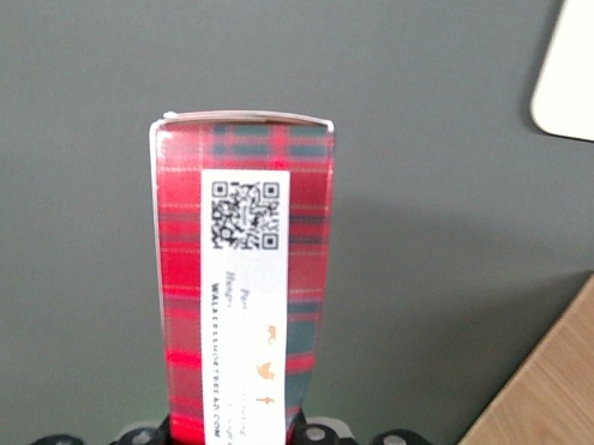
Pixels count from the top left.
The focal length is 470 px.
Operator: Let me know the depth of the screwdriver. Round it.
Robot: I can't answer that: there isn't a screwdriver in the photo.
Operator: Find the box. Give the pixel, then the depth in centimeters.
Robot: (245, 298), 10 centimeters
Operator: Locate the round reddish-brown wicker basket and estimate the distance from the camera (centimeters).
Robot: I don't see any round reddish-brown wicker basket in this image.
